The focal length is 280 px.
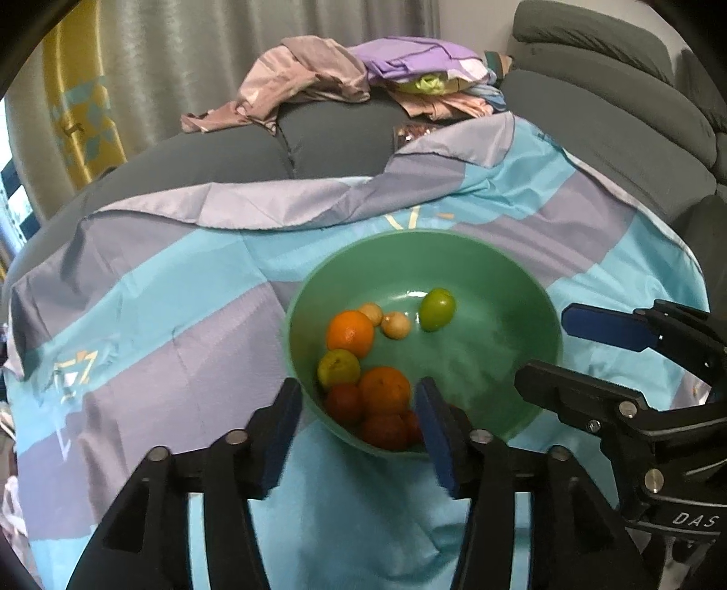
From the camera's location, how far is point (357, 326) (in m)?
0.235

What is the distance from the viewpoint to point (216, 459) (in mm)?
61

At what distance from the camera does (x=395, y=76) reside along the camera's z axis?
389 millimetres

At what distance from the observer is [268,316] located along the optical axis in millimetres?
261

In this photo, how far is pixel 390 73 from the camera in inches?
14.89

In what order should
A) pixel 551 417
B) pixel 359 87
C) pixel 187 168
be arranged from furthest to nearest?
pixel 359 87, pixel 187 168, pixel 551 417

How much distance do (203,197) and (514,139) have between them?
2.000ft

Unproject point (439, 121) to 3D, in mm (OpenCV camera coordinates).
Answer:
(175, -435, 517)

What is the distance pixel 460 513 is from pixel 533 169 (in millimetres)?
588

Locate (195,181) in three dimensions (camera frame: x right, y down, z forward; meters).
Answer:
(-0.283, -0.219, 0.376)

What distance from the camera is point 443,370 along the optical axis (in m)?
0.240

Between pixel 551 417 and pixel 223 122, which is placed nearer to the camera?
pixel 551 417

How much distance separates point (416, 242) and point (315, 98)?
0.416m

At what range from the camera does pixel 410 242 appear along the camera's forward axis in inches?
10.15

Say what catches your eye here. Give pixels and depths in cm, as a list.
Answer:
- grey sofa (236, 149): 40.3 cm
- cloth (159, 326): 30.0 cm
- green bowl (536, 290): 19.6 cm
- yellow-green fruit (338, 368): 20.3 cm
- green fruit (436, 308): 25.1 cm

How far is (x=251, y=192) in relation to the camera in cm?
39.3

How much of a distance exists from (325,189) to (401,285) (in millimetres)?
240

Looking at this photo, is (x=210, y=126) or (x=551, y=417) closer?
(x=551, y=417)
